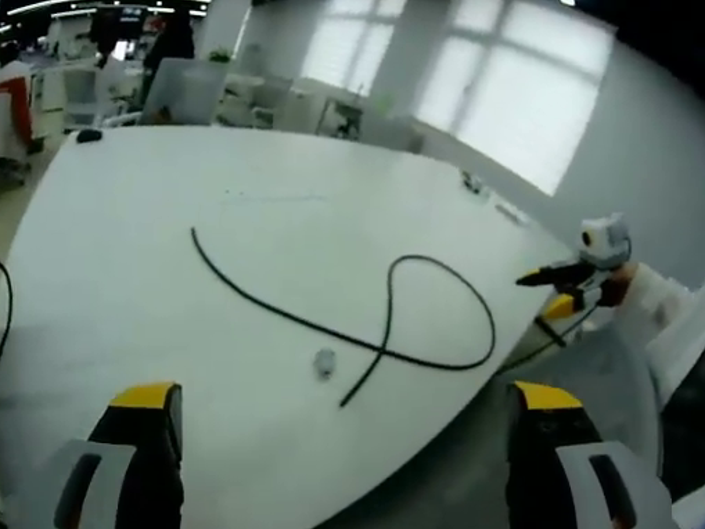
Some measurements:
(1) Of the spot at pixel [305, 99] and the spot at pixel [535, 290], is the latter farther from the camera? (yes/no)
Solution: no
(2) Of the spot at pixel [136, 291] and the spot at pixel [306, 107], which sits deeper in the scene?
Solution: spot at pixel [306, 107]
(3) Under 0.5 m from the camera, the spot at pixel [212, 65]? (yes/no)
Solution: no
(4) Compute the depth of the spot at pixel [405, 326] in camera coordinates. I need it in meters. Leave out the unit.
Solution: 0.457
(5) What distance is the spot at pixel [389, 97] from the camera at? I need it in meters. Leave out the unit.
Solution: 2.746
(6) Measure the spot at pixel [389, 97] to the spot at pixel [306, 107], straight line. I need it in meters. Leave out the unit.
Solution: 0.969
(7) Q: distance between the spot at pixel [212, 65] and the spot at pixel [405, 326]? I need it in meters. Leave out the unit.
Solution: 1.514
